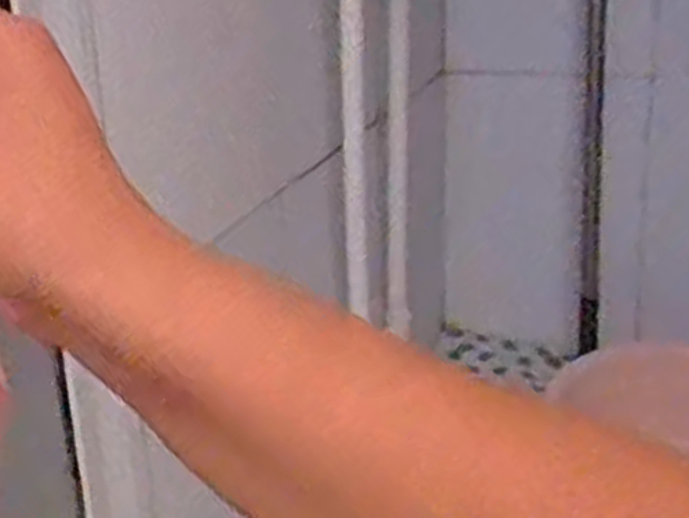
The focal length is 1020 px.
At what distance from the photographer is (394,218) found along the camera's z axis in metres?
1.307

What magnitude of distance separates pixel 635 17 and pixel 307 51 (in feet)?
1.709

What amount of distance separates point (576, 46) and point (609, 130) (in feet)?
0.446

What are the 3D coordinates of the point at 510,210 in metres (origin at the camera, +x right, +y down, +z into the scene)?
(0.261, -0.079, 1.665)

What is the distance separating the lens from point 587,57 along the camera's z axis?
5.051 ft

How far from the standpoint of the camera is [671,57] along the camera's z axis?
4.558 ft

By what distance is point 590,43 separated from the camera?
1527 millimetres

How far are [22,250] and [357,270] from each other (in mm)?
960

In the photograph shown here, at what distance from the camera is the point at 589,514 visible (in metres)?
0.301

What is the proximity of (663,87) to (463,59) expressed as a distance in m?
0.296

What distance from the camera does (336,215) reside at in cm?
119.5

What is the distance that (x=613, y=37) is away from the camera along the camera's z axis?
1465 mm

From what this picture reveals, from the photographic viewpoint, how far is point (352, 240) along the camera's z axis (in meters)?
1.204

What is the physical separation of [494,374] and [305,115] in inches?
26.11

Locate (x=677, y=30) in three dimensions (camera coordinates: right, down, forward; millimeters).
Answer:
(433, -301, 1384)

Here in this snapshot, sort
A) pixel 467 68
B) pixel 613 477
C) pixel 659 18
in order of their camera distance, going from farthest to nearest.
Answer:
pixel 467 68, pixel 659 18, pixel 613 477

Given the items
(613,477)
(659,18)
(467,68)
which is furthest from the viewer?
(467,68)

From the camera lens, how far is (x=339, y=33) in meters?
1.094

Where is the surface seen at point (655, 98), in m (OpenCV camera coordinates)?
(0.425, -0.224, 1.459)

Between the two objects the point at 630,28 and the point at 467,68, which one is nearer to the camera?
the point at 630,28

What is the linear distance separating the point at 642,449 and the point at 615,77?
125.1 centimetres

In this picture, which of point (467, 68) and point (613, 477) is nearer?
point (613, 477)
